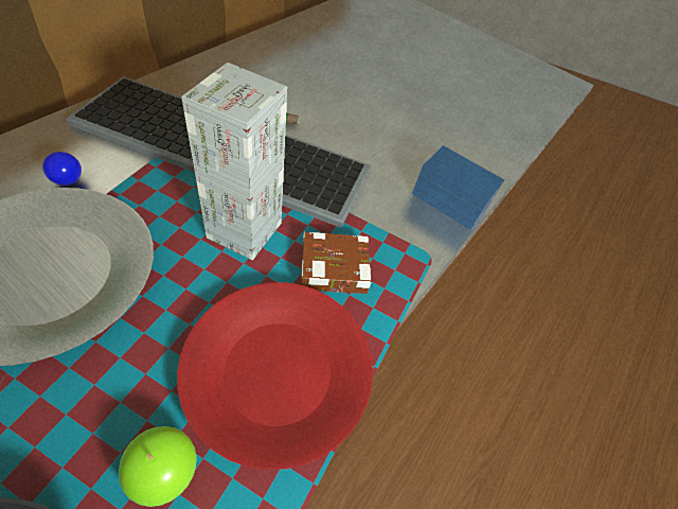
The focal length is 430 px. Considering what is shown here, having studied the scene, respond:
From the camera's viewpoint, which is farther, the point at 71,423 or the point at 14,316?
the point at 14,316

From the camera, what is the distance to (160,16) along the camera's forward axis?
2.544 feet

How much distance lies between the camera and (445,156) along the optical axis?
617 millimetres

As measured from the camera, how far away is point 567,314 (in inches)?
62.58

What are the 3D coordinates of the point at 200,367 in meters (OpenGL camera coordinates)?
(-0.140, -0.114, -0.430)

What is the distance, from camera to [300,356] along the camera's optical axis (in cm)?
46.2

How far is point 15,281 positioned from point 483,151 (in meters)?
0.692

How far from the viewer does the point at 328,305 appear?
48.4 cm

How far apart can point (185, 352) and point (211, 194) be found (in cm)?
17.0

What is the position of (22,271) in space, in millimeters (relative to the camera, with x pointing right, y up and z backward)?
(-354, -20, -476)

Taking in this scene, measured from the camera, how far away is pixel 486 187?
58.9cm

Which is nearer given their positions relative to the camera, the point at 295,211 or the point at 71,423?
the point at 71,423

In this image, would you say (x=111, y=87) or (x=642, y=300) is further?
(x=642, y=300)

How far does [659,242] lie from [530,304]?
0.812 meters

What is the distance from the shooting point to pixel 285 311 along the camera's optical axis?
1.595 feet

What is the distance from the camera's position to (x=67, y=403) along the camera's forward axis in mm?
406

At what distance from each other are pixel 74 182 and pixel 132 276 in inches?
7.49
